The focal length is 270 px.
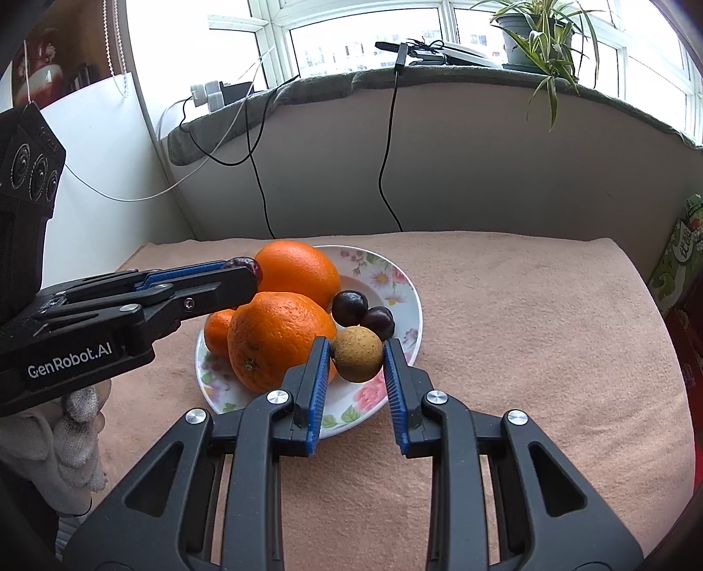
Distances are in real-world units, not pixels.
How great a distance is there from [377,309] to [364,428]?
8.1 cm

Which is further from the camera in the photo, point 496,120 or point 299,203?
point 299,203

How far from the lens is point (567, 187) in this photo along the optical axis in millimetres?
328

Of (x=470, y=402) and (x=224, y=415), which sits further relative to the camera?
(x=470, y=402)

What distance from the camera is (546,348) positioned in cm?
16.7

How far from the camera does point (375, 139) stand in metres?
0.366

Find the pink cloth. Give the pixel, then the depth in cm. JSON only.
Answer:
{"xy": [527, 330], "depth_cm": 18.4}

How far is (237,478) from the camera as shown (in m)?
0.046

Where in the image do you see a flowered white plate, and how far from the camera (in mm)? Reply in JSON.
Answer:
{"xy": [395, 281], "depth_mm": 212}

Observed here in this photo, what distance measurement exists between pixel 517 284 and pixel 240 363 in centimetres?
23.7

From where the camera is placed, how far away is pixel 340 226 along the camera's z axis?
0.477 meters

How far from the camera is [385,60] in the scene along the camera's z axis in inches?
34.54

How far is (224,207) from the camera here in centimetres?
51.1

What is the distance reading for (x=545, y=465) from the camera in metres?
0.046

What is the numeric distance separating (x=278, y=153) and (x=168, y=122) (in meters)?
0.337

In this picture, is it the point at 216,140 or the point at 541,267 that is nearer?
the point at 541,267

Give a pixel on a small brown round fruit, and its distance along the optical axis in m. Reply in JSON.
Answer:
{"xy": [357, 353], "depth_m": 0.110}

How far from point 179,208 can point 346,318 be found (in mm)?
587

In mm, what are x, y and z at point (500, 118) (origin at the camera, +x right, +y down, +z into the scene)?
(213, -229, 299)

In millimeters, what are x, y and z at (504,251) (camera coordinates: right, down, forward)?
(161, -28, 255)
